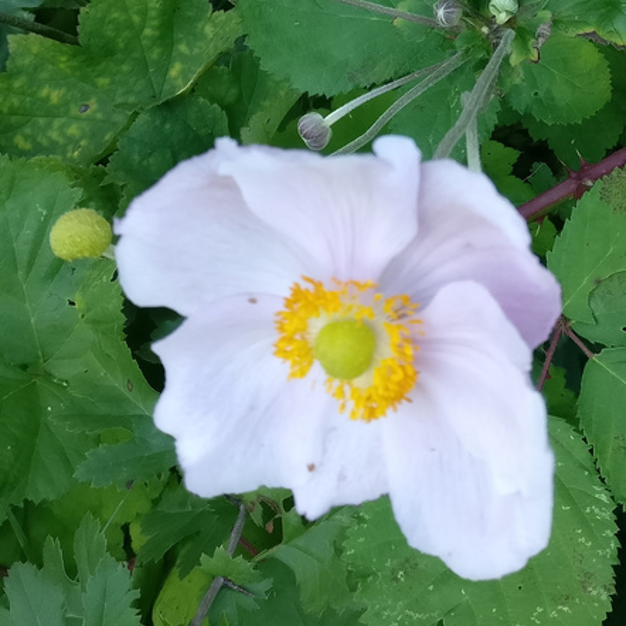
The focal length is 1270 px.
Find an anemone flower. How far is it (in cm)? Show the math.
Location: (351, 342)
Edges: (159, 180), (551, 507)
Size in the image = √((551 − 159)² + (507 − 180)²) = 510 px
Actual size ≈ 6.9 cm
Distance = focal length × actual size ÷ size in the image = 1270 × 6.9 ÷ 510 = 17.2 cm
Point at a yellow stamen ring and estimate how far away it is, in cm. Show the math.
Location: (351, 343)
Edges: (289, 295), (411, 388)
Size in the image = √((411 − 289)² + (388 − 295)²) = 153 px
Actual size ≈ 2.1 cm
Distance = focal length × actual size ÷ size in the image = 1270 × 2.1 ÷ 153 = 17.4 cm
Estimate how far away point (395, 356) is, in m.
0.177
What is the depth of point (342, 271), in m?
0.176
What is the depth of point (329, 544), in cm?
22.0
